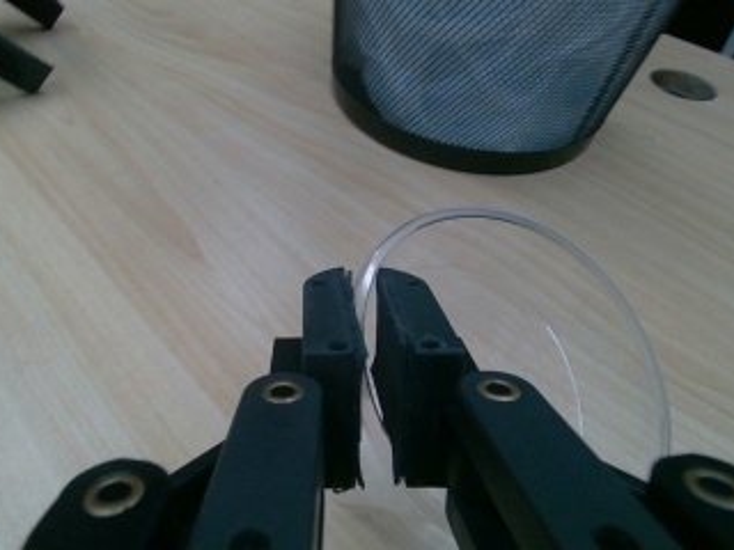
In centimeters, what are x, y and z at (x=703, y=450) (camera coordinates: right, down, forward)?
(13.2, 6.9, 20.9)

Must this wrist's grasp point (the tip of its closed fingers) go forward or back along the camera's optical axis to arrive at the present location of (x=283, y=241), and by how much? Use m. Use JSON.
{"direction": "forward", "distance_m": 0.136}

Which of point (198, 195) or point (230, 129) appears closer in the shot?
point (198, 195)

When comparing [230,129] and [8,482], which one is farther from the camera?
[230,129]

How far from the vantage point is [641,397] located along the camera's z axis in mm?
220

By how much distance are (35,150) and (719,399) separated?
36.5 centimetres

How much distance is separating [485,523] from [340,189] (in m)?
0.229

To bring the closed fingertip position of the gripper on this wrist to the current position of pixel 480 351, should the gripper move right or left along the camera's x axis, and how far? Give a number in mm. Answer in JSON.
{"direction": "right", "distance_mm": 51}

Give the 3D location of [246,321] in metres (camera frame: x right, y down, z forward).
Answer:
(-0.053, 0.021, 0.215)

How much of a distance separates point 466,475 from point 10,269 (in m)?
0.230

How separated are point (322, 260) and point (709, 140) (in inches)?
11.69

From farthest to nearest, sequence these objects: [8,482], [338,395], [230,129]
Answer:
[230,129], [8,482], [338,395]

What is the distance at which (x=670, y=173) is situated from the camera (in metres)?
0.333

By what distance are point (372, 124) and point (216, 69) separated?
0.128 meters

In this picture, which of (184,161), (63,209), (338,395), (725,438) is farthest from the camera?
(184,161)

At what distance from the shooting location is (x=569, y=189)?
308mm

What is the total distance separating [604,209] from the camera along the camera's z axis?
30.0 centimetres

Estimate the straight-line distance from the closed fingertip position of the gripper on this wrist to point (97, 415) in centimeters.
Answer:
12.8

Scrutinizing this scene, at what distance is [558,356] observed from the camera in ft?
0.751

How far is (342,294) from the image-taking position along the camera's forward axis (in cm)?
10.4

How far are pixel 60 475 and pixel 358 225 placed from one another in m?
0.172

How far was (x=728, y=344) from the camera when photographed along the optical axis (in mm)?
246

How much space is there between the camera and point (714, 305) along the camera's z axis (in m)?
0.262

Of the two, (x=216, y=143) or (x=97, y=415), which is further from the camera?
(x=216, y=143)

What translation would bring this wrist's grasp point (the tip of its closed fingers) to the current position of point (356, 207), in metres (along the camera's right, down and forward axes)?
(-0.005, -0.045, 0.160)

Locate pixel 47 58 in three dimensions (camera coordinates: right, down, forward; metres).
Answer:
(-0.227, -0.154, 0.332)

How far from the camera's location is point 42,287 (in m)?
0.211
